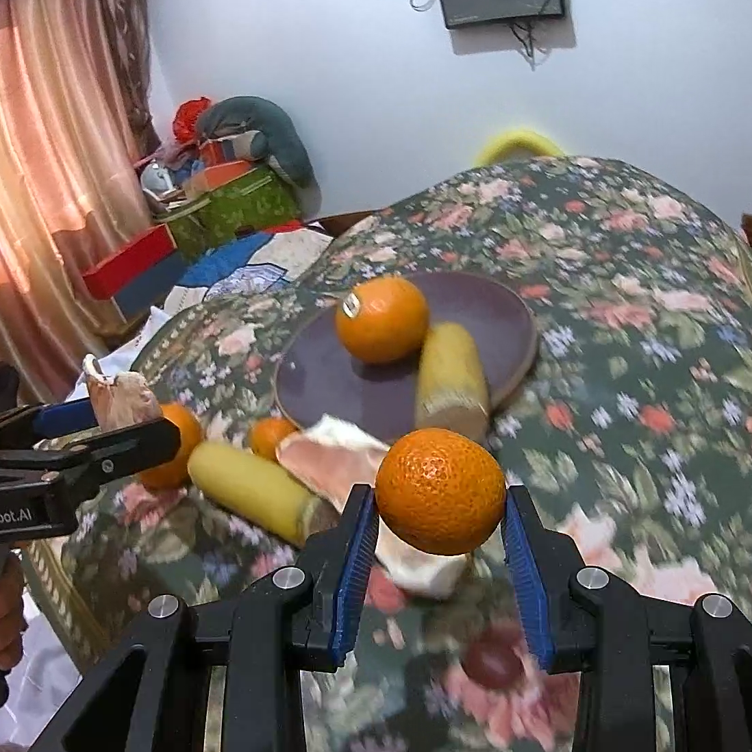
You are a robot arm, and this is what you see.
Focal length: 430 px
<question>Looking through the camera, how would the dark floral cloth at (x=666, y=431) have to move, left/right, up/down and forward/back, to end up at the dark purple plate at (x=320, y=379)?</question>
<answer>Left by 222 mm, up by 34 mm, forward by 85 mm.</answer>
<question>Quick one: is the dark floral cloth at (x=666, y=431) closer to the lens than the small orange at (x=438, y=484), or farther?</question>
<answer>Farther.</answer>
<question>Is the small orange at (x=438, y=484) wider than what fits between fingers that open to 46 mm?</question>
<answer>No.</answer>
<question>Using the dark purple plate at (x=320, y=379) as the anchor, say whether the small orange at (x=438, y=484) is right or left of it in the image.</question>
<answer>Right.</answer>
